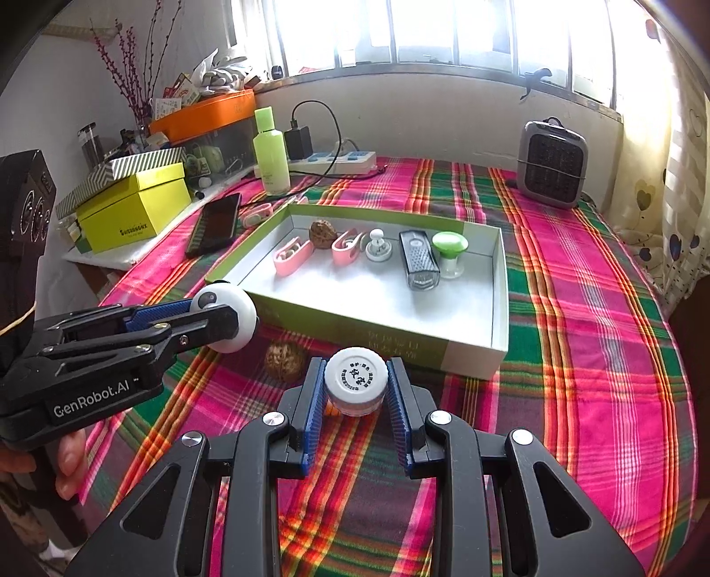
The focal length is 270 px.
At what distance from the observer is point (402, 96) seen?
485 mm

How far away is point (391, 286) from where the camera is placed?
0.237 metres

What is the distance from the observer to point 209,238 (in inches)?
12.97

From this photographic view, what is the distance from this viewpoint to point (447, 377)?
0.556ft

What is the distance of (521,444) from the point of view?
5.9 cm

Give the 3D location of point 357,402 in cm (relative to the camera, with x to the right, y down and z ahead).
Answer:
(0.2, 4.1, 10.1)

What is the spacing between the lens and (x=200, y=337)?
0.118 m

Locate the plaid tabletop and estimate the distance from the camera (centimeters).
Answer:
(577, 355), 16.0 centimeters

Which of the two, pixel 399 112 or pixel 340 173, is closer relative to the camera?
pixel 340 173

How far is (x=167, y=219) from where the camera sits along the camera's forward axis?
426mm

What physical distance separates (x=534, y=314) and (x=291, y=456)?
21.6 cm

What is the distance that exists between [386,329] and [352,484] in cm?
9.5

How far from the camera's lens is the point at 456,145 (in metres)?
0.524

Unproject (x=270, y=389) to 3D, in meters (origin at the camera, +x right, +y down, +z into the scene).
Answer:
(-0.058, 0.064, 0.177)

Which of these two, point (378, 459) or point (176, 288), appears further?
point (176, 288)

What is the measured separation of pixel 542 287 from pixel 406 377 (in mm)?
200

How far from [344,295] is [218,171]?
0.540 meters

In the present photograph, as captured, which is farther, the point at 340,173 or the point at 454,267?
the point at 340,173
